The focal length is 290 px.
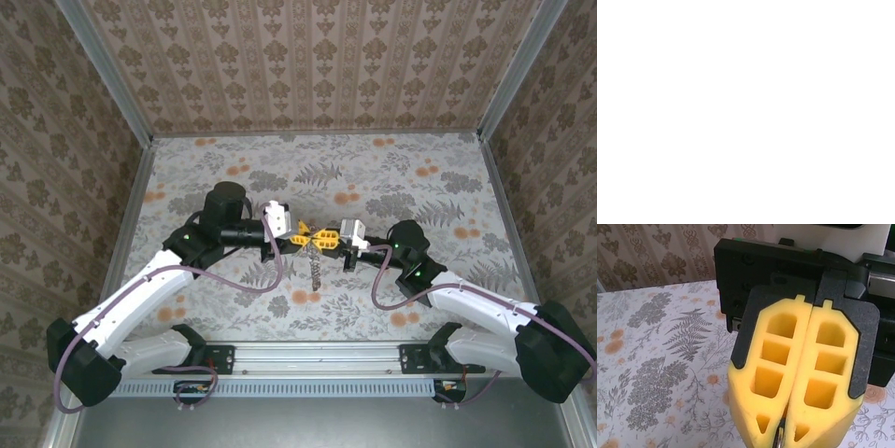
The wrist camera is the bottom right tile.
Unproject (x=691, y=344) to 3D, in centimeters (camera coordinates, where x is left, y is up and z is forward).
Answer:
(10.4, -1.7, 56.5)

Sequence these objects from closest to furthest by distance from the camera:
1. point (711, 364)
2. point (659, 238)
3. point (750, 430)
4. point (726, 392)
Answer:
1. point (750, 430)
2. point (726, 392)
3. point (711, 364)
4. point (659, 238)

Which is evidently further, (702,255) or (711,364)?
(702,255)

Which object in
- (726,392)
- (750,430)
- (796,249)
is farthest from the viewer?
(726,392)

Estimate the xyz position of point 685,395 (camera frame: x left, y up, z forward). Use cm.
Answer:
(9.9, -9.8, 47.4)

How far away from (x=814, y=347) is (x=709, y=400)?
370mm

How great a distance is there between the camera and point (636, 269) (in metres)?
0.80

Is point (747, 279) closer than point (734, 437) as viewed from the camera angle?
Yes

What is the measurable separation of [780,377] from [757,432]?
0.86 inches

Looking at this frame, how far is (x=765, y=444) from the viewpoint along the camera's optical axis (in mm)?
96

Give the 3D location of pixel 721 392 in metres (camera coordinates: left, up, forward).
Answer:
(0.039, -0.091, 0.462)

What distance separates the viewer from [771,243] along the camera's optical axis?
14.0 centimetres

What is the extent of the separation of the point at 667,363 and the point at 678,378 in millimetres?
49

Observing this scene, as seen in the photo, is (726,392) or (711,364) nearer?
(726,392)

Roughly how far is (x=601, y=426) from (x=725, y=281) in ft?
1.37

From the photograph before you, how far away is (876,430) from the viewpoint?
14.31 inches

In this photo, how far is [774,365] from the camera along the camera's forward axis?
4.24 inches

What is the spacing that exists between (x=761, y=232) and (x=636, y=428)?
496mm

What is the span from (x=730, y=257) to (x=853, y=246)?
0.188 ft

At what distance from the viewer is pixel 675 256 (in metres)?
0.76

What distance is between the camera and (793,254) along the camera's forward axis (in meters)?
0.13

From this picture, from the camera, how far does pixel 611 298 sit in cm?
76.1

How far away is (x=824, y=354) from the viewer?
0.11 meters
